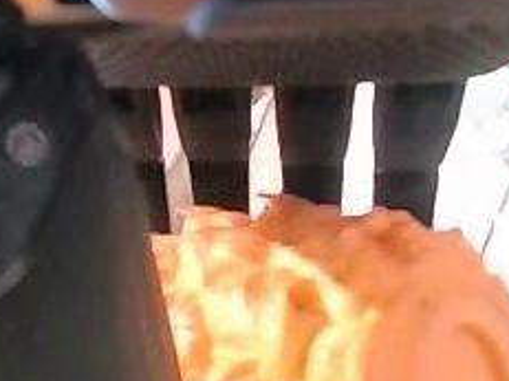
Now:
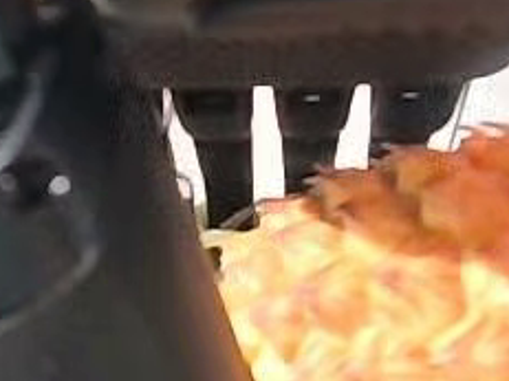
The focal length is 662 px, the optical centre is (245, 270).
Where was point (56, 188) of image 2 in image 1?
moved
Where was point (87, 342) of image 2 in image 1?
on the gripper
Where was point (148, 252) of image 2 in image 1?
on the gripper
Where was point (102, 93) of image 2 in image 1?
on the gripper
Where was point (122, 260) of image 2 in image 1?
on the gripper
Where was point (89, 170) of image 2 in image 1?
on the gripper
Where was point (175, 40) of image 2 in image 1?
on the gripper
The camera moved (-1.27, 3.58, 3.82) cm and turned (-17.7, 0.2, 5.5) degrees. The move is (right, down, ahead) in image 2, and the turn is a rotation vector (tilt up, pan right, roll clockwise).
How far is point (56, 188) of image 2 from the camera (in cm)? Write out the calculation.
Match in image 1: it moved, so can't triangulate
Depth by eye: about 6.0 cm
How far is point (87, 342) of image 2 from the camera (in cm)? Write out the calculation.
Match in image 1: it moves with the camera, so can't triangulate
Depth by eye: about 6.5 cm
